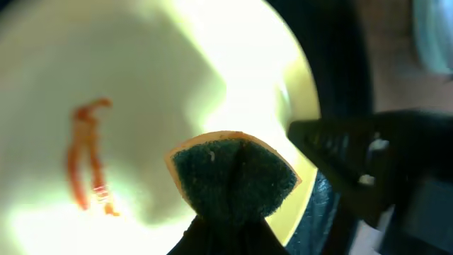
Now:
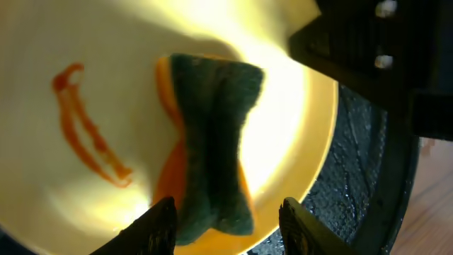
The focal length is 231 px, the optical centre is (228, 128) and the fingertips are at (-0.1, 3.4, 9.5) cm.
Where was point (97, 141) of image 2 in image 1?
[97, 179]
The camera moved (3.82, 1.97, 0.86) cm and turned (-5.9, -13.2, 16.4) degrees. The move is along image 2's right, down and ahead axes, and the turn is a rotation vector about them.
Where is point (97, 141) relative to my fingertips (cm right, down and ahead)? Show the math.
In image 1: (97, 179)
Lens distortion: small
Corrected for the turn = (97, 179) rotated by (5.9, 13.2, -16.4) degrees = (175, 175)
Disparity in x = 175 − 97 = 78 px
Pixels from centre = 175 − 228 = -53 px
Depth = (focal length × move right − pixels from centre × move ahead) / disparity = (231 × 3.82 − (-53) × 0.86) / 78 = (882.42 − (-45.58)) / 78 = 928 / 78 = 11.9 cm
Right of the camera = (x − centre x) × depth / focal length = (97 − 228) × 11.9 / 231 = -6.7 cm
Down from the camera = (y − centre y) × depth / focal length = (141 − 128) × 11.9 / 231 = 0.7 cm
Offset = (right, down, depth) − fingertips = (-6.7, 0.7, 11.9) − (-0.1, 3.4, 9.5) = (-6.6, -2.7, 2.4) cm
Would closing now pinch that exact spot? no
